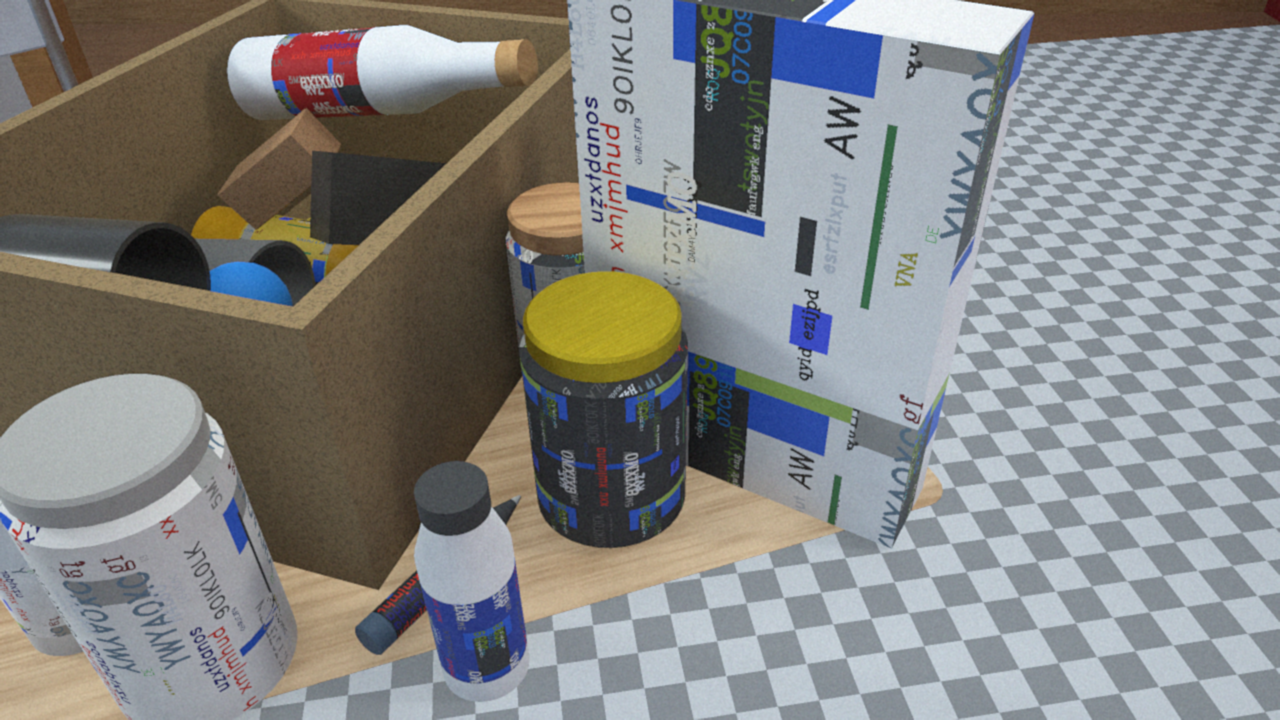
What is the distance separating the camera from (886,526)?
1.655 feet

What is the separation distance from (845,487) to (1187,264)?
41.5 centimetres

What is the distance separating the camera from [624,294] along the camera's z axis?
0.477m

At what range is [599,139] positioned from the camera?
1.525 feet

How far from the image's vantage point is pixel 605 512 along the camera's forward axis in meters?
0.491

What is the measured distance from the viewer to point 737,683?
44.9 centimetres

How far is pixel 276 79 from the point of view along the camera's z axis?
67.5cm

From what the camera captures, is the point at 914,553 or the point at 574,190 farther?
the point at 574,190

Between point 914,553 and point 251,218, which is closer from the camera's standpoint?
point 914,553

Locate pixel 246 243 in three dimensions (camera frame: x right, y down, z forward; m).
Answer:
(-0.256, -0.076, 0.612)

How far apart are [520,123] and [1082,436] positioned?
1.290 ft

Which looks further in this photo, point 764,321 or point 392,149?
point 392,149

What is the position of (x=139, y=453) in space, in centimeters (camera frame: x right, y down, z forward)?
(-19.1, 3.6, 35.9)

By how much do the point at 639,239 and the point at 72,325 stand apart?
0.274 metres

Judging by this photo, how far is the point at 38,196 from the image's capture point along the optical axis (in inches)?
23.04

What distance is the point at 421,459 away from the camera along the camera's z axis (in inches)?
20.34

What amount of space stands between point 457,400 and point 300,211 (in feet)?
1.200
